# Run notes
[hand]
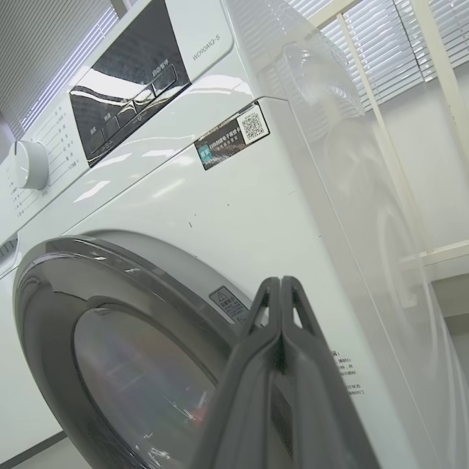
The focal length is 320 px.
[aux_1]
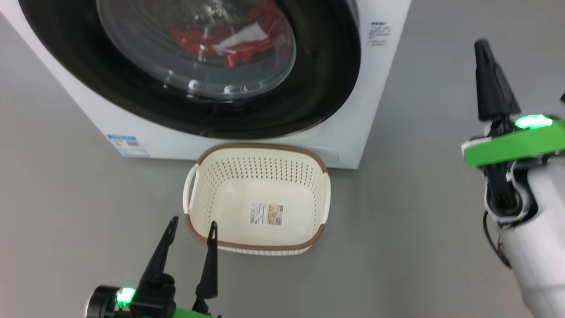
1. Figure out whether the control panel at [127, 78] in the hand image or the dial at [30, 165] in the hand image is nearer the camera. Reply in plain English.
The control panel.
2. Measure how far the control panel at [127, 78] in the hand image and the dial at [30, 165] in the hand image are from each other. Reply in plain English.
Straight line: 159 mm.
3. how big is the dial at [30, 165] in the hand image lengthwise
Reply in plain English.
Estimated 52 mm.
